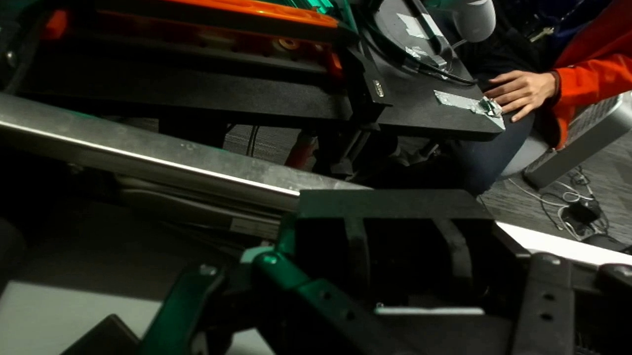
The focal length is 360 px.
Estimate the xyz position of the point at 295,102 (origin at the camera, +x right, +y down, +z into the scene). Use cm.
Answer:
(-1.9, -6.5, 30.3)

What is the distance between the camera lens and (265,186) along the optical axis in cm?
18.1

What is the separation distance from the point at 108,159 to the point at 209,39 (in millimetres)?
165

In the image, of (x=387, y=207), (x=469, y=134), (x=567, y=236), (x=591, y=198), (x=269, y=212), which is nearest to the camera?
(x=387, y=207)

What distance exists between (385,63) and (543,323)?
0.346 metres

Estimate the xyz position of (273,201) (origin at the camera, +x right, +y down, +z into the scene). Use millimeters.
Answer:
(-23, 11, 186)

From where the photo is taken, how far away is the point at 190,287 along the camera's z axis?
10.3 centimetres

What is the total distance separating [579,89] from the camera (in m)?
0.855

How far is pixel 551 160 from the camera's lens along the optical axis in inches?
66.80

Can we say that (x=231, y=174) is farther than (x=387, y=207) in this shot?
Yes

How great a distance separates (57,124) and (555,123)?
3.418 feet

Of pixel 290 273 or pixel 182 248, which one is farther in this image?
pixel 182 248

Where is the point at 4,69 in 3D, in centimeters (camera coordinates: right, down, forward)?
(-16.2, -5.7, 18.8)

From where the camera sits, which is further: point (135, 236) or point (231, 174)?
point (135, 236)

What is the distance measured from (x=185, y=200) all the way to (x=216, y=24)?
0.155 metres

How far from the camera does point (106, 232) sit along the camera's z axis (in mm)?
206

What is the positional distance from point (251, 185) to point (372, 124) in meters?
0.140

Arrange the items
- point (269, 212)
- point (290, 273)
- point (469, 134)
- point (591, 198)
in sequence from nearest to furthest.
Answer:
point (290, 273)
point (269, 212)
point (469, 134)
point (591, 198)

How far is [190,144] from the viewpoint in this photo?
6.99 inches

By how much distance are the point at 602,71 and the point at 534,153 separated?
0.227 m

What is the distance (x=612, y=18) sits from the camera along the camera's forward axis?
0.812 m

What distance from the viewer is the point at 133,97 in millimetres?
248

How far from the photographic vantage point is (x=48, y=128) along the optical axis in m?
0.156
